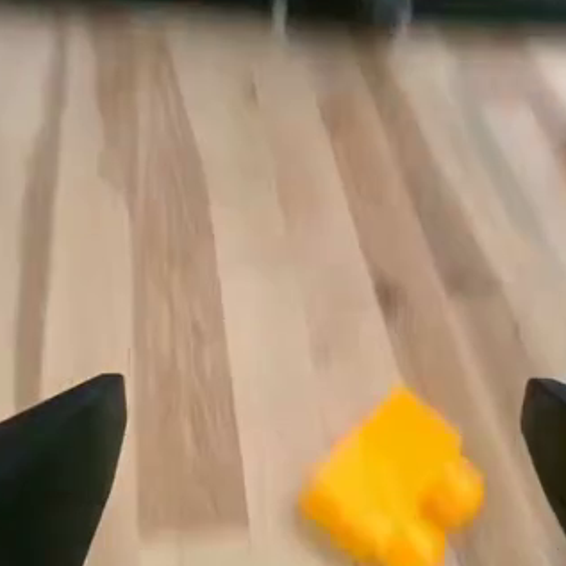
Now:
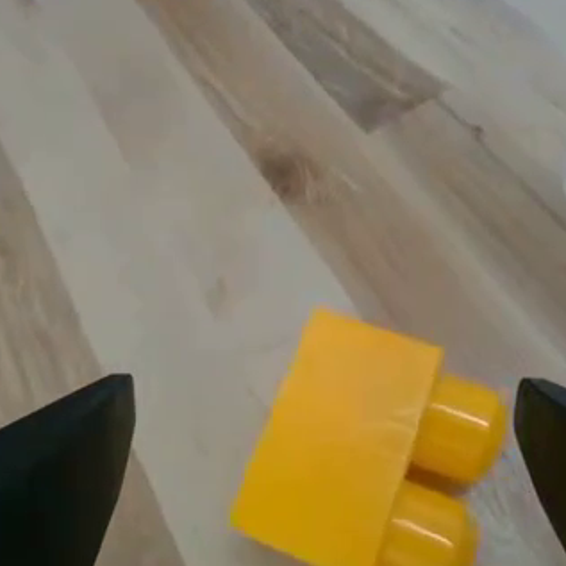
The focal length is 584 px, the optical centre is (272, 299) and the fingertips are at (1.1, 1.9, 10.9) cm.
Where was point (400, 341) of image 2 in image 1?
[442, 425]
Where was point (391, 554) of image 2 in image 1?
[393, 547]
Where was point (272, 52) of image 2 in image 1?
[404, 212]
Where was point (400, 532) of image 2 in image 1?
[404, 538]
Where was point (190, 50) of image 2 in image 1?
[351, 186]
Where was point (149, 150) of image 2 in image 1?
[303, 240]
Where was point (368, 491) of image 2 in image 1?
[395, 505]
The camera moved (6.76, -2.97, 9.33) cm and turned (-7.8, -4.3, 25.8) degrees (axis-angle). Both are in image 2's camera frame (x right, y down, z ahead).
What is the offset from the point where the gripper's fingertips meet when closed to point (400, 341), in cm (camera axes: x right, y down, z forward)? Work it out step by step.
In image 1: (442, 425)
Lens distortion: small
With the camera's turn undone = (442, 425) rotated by (7.8, 4.3, -25.8) degrees = (508, 251)
Shift in x = 508 - 400 = 108 px
Pixels from centre = 508 - 272 = 236 px
Depth = (focal length · move right - pixels from centre · move ahead) / shift = (584 · 6.76 - 236 · 9.33) / 108 = (3947.84 - 2201.88) / 108 = 1745.96 / 108 = 16.2 cm
Right of the camera = (x - centre x) · depth / focal length = (400 - 272) · 16.2 / 584 = 3.6 cm
Down from the camera = (y - centre y) · depth / focal length = (341 - 299) · 16.2 / 584 = 1.2 cm
From the fingertips = (right, down, depth) - fingertips = (3.6, 1.2, 16.2) - (1.1, 1.9, 10.9) = (2.5, -0.7, 5.3) cm
Is that point where the fingertips would close? no
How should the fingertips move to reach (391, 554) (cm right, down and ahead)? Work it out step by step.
In image 1: (393, 547)
Lens distortion: small
With the camera's turn undone = (393, 547) rotated by (7.8, 4.3, -25.8) degrees = (510, 381)
Shift in y = 381 - 554 = -173 px
Pixels from centre = 381 - 299 = 82 px
Depth = (focal length · move down - pixels from centre · move ahead) / shift = (584 · (-2.97) - 82 · 9.33) / (-173) = (-1734.48 - 765.06) / (-173) = -2499.54 / (-173) = 14.4 cm
Right of the camera = (x - centre x) · depth / focal length = (391 - 272) · 14.4 / 584 = 2.9 cm
Down from the camera = (y - centre y) · depth / focal length = (554 - 299) · 14.4 / 584 = 6.3 cm
From the fingertips = (right, down, depth) - fingertips = (2.9, 6.3, 14.4) - (1.1, 1.9, 10.9) = (1.8, 4.4, 3.5) cm
Is that point where the fingertips would close? no
